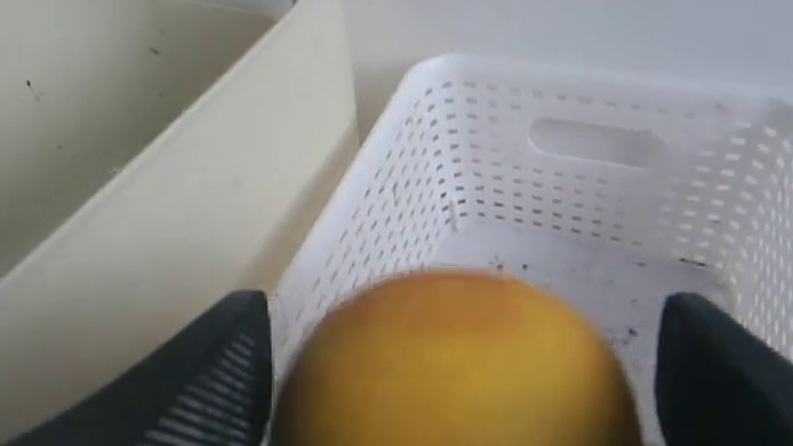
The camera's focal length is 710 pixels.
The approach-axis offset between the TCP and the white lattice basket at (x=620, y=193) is 16 centimetres.
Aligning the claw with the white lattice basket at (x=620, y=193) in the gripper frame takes 7 centimetres right and 5 centimetres down.
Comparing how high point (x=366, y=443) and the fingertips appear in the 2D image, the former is lower.
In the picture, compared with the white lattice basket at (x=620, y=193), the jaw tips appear lower.
